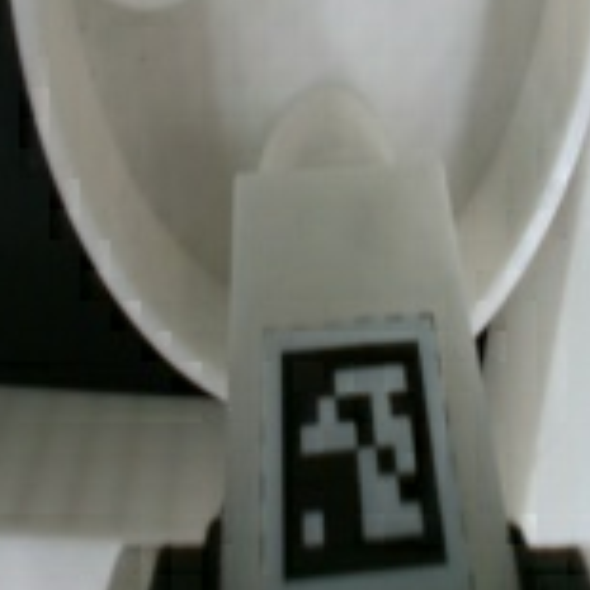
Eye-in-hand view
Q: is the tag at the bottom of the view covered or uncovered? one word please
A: uncovered
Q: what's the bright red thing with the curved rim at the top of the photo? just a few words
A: it's white, not red; a rounded dish-like thing
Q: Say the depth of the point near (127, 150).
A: That's 12.8 centimetres.
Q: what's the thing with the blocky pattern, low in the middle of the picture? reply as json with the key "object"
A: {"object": "square-patterned marker tag"}
